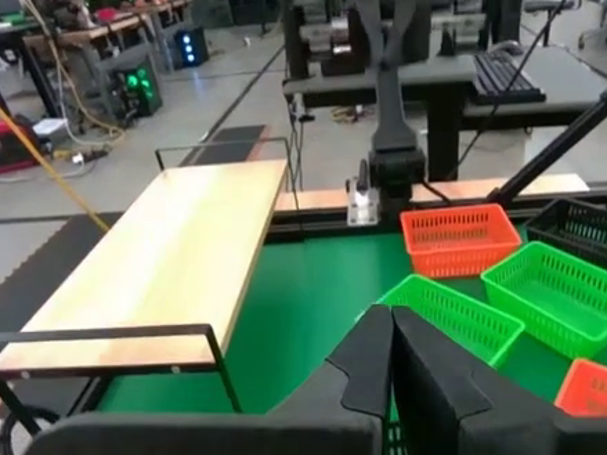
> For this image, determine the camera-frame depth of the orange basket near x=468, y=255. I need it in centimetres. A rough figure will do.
About 62 centimetres.
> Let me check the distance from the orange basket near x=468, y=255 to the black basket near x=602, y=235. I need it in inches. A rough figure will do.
About 8 inches.
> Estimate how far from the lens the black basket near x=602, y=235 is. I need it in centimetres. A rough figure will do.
About 65 centimetres.
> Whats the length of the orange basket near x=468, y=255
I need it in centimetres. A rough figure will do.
About 17 centimetres.
